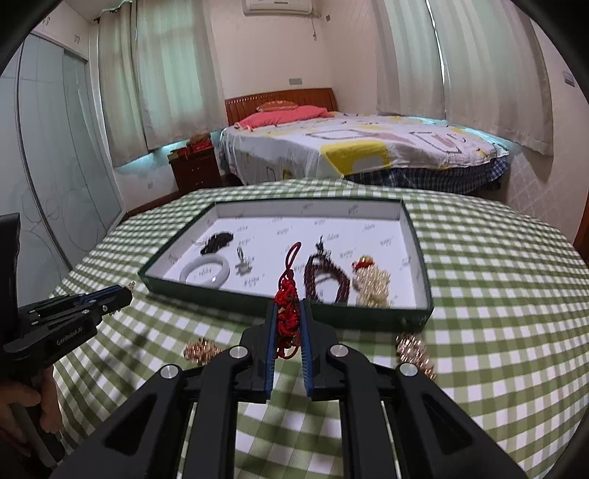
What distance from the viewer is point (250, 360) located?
72mm

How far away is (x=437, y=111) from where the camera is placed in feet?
3.90

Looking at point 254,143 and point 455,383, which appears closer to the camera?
point 455,383

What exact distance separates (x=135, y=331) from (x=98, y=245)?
41.9 cm

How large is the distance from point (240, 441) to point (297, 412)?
49mm

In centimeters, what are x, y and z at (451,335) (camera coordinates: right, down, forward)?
(15.0, 7.5, 15.5)

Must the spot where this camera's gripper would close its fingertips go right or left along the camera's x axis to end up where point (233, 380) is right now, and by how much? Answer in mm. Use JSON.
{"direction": "left", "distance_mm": 18}

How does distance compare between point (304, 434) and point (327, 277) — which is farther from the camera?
point (327, 277)

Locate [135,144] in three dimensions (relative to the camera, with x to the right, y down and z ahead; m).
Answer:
(-1.584, -1.130, 1.768)

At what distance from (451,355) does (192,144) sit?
2.40 m

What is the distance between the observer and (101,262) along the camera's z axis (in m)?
0.38

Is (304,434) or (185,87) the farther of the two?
(185,87)

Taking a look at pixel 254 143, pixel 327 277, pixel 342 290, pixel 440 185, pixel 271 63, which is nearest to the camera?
pixel 342 290

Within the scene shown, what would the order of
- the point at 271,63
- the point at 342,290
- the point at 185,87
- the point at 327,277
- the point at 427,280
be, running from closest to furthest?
1. the point at 427,280
2. the point at 342,290
3. the point at 327,277
4. the point at 185,87
5. the point at 271,63

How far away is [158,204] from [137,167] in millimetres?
522

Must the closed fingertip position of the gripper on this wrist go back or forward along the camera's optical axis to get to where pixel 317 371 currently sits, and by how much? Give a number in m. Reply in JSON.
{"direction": "back", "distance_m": 0.062}

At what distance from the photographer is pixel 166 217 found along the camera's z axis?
49.4 cm

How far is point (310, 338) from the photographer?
82mm

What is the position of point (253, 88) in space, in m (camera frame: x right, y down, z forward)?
(-0.381, -1.889, 2.073)

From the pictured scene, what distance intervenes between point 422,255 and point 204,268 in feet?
0.87

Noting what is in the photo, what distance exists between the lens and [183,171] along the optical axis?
1926mm

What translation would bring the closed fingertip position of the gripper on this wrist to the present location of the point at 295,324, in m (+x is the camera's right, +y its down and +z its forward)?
(0.003, -0.001, -0.022)

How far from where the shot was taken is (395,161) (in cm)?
58.2

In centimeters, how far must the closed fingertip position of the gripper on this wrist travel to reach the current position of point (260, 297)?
6.6

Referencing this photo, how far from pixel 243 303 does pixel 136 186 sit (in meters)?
2.67

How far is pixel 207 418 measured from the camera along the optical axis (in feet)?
0.14

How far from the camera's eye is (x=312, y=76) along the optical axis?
7.225ft
